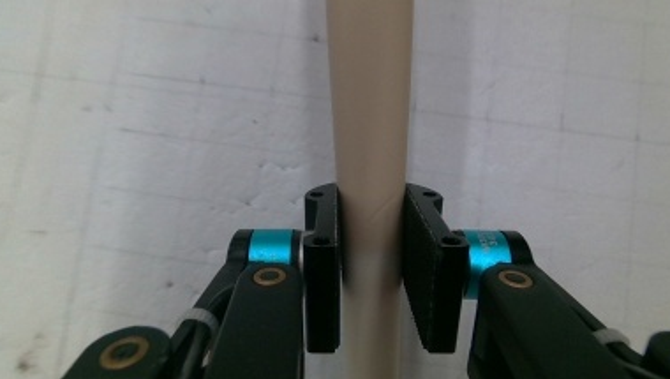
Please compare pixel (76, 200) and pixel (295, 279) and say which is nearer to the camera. pixel (295, 279)
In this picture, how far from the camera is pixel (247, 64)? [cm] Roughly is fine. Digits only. 13
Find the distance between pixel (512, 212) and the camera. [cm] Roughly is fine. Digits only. 12
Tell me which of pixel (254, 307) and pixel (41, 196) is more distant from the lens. pixel (41, 196)
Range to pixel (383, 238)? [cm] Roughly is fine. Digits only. 9
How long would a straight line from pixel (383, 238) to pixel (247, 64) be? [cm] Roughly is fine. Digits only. 8
